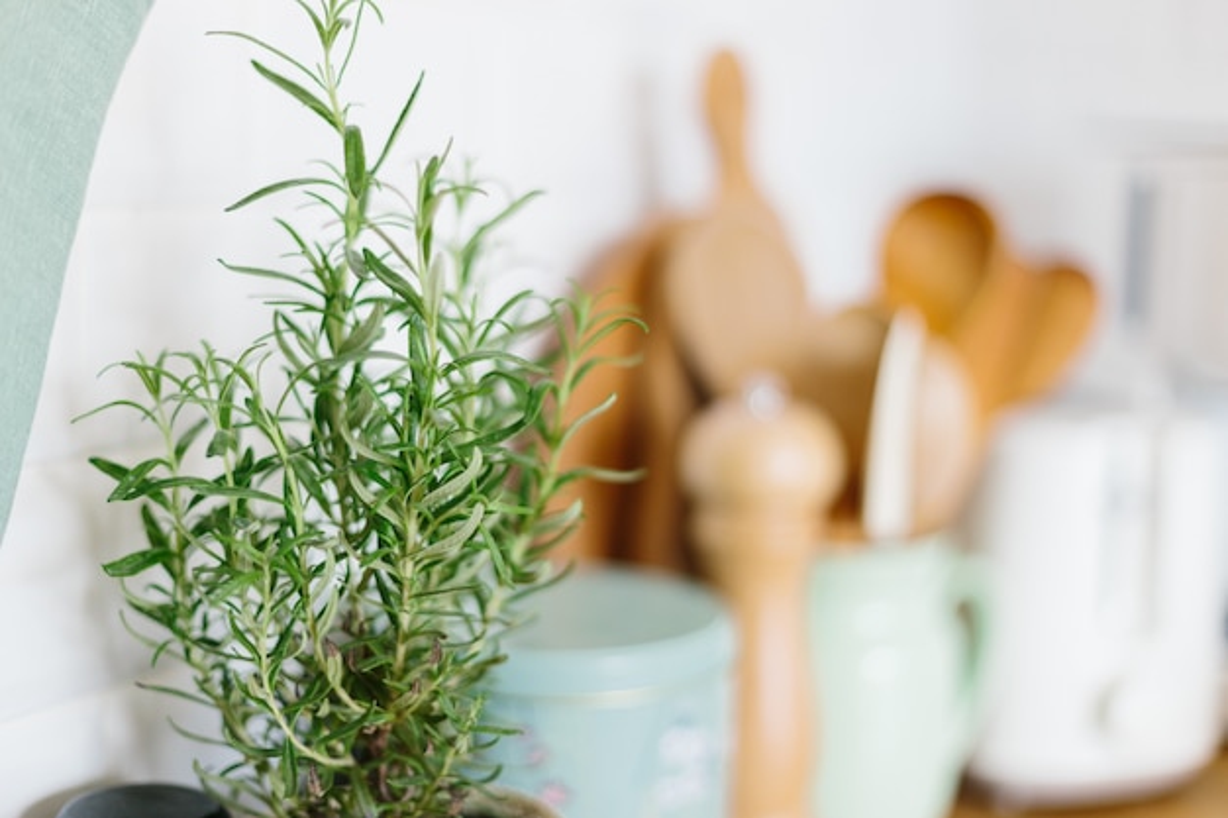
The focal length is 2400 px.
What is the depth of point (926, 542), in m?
1.007
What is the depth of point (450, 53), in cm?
93.6
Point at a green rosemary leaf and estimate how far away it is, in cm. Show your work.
Location: (273, 189)
Edges: (226, 208), (326, 179)
Size in the image = √((326 - 226)² + (208 - 179)²) = 104 px
Actual size ≈ 3.1 cm
Depth = focal length · actual size / size in the image = 2400 · 3.1 / 104 = 71.5 cm
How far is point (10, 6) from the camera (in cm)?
70.8
